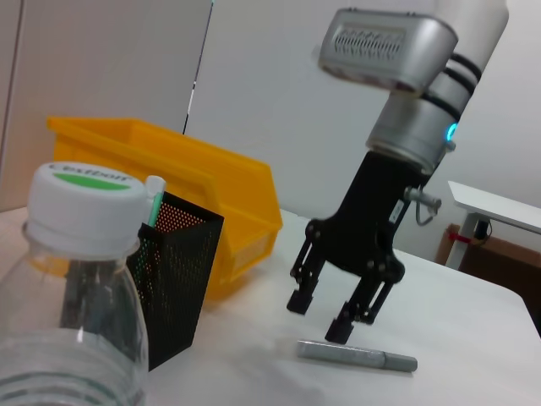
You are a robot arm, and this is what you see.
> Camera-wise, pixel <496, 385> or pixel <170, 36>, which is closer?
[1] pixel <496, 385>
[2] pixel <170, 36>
[1]
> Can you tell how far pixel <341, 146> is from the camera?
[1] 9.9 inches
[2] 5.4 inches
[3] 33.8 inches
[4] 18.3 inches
[3]
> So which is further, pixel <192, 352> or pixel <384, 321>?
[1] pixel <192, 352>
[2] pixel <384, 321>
[2]
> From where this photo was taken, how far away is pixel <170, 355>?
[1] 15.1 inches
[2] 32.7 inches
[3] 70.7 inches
[1]
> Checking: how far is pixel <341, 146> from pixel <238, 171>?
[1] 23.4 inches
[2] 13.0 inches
[2]
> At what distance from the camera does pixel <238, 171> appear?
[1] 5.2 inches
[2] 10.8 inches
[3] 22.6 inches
[3]
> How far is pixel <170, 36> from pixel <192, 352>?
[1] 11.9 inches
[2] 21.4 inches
[2]
